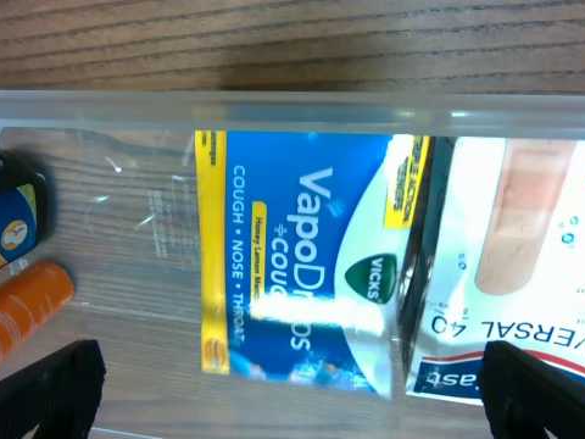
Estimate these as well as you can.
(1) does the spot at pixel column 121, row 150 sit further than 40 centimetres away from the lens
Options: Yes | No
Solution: No
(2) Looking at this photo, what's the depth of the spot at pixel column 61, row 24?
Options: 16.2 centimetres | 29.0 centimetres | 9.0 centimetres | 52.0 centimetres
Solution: 16.2 centimetres
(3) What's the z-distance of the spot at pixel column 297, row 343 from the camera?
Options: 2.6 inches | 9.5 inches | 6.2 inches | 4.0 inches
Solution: 6.2 inches
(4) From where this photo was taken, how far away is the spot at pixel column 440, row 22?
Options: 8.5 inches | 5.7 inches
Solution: 5.7 inches
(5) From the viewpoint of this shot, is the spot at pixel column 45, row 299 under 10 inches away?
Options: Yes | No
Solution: Yes
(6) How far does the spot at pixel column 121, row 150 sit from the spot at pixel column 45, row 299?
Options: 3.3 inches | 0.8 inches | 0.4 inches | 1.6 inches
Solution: 3.3 inches
